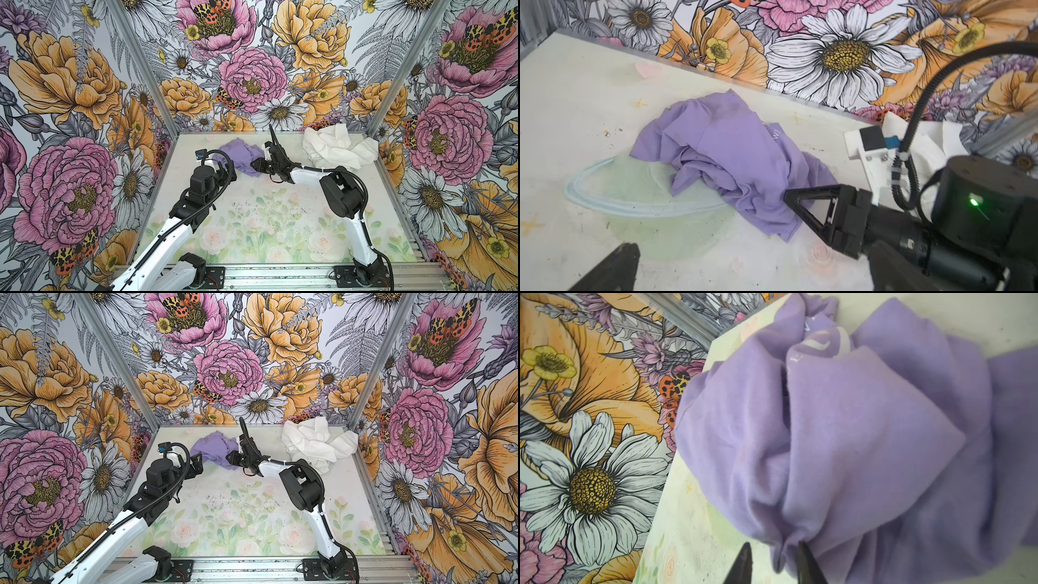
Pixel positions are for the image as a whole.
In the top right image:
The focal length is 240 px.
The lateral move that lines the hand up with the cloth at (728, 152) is 3.2 cm left.
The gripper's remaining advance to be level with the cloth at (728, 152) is 21.4 cm.
